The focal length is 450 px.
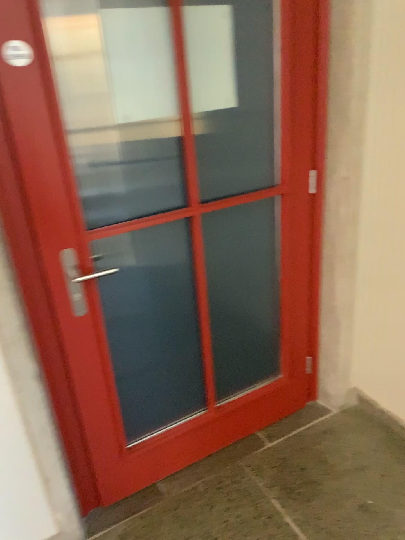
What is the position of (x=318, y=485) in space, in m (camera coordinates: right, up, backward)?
(0.46, -0.87, -1.75)

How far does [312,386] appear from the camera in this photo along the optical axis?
2148 mm

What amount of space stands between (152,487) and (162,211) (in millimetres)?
1130

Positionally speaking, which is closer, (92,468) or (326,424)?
(92,468)

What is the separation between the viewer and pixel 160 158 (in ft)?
4.74

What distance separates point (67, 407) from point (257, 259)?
894mm

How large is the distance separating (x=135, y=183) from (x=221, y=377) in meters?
0.92

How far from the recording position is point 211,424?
190cm

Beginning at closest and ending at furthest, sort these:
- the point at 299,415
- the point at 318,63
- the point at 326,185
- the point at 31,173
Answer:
the point at 31,173, the point at 318,63, the point at 326,185, the point at 299,415

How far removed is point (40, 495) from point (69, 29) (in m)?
1.44

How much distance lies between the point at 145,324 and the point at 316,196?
0.82m

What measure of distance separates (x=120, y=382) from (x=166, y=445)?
15.4 inches

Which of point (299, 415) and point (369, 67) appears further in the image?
point (299, 415)

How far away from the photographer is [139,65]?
1.32 metres

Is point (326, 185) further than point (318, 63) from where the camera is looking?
Yes

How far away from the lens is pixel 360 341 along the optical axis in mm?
2039

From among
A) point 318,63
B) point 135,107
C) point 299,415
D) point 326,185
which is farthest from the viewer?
point 299,415

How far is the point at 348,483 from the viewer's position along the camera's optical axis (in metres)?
1.75

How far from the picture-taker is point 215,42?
55.6 inches

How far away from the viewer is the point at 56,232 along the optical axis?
4.26 ft

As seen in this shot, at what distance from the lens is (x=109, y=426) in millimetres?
1621

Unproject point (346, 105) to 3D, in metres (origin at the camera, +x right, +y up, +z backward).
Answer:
(0.52, 0.57, -1.62)

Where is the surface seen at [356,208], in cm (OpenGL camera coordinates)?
(63, 23, -183)
